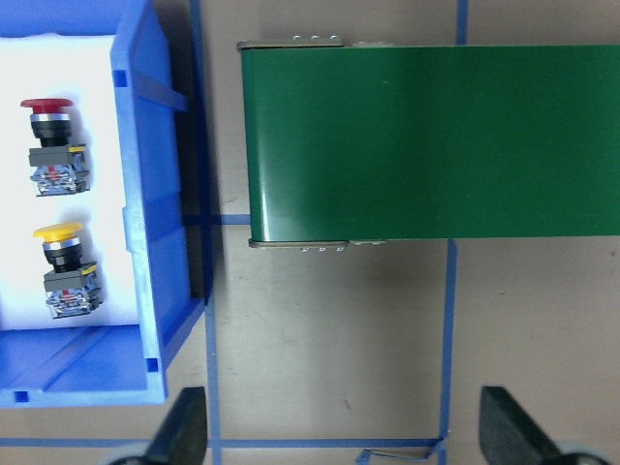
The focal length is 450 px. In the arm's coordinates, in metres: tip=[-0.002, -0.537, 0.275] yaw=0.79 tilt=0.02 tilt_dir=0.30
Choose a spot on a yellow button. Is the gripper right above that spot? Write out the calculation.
Yellow button: pixel (63, 232)
Where the gripper would land: (322, 257)
Offset right in the image ~ -0.218 m
Offset up in the image ~ 0.038 m
Image right, in the arm's axes = (cos(yaw), sin(yaw)) = (cos(0.79), sin(0.79)) = (0.704, 0.710)
Image up, in the arm's axes = (-sin(yaw), cos(yaw)) = (-0.710, 0.704)
Move = offset right * image right + offset up * image up = -0.218 * (0.704, 0.710) + 0.038 * (-0.710, 0.704) = (-0.180, -0.128) m
New position = tip + move = (-0.002, -0.537) + (-0.180, -0.128) = (-0.182, -0.665) m
Distance to move = sqrt((-0.180)**2 + (-0.128)**2) = 0.221 m
Lined up (within 0.02 m)? 0.221 >= 0.02, so no
